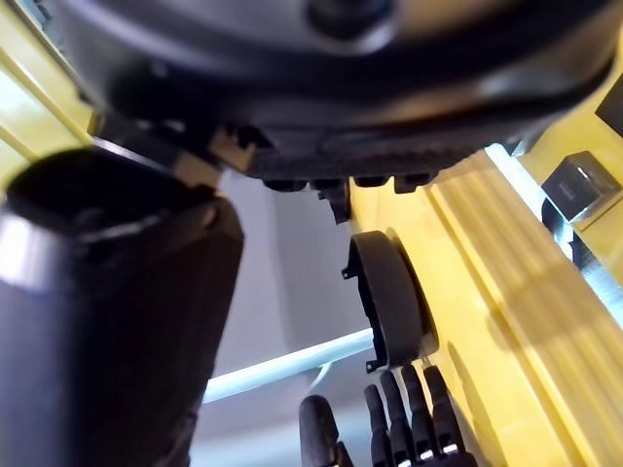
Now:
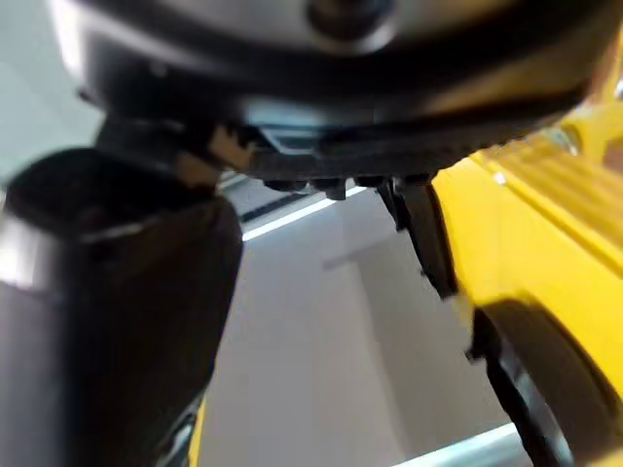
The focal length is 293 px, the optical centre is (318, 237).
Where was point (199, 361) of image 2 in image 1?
on the gripper
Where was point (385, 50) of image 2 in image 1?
on the gripper
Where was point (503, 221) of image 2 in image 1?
hidden
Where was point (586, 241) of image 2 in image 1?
hidden
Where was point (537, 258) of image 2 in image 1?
hidden
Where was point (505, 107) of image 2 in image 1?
on the gripper
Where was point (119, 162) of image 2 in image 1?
on the gripper
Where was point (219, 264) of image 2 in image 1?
on the gripper
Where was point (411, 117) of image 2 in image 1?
on the gripper
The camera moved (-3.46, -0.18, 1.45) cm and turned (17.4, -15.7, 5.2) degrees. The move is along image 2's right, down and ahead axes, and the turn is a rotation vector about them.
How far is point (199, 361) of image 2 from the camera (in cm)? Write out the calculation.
In image 1: it moves with the camera, so can't triangulate
Depth by eye ≈ 7.3 cm
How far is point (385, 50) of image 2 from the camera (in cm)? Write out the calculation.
In image 1: it moves with the camera, so can't triangulate
Depth by eye ≈ 4.4 cm
